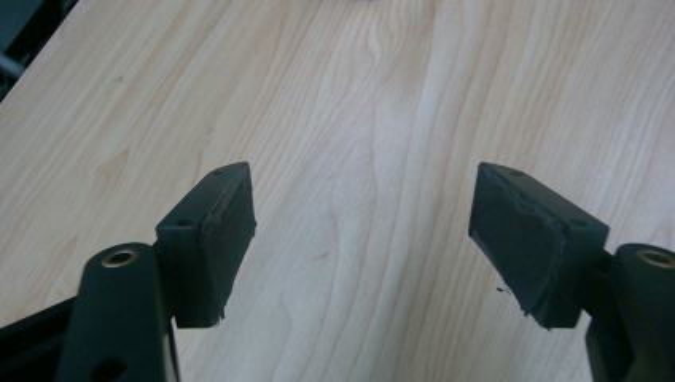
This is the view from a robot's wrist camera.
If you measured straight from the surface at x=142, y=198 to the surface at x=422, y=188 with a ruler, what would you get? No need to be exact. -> 177 millimeters
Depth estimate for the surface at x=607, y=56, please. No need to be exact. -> 165 millimeters
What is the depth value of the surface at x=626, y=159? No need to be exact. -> 147 millimeters
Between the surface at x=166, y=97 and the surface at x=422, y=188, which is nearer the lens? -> the surface at x=422, y=188
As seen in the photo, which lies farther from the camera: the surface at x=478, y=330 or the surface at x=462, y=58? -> the surface at x=462, y=58
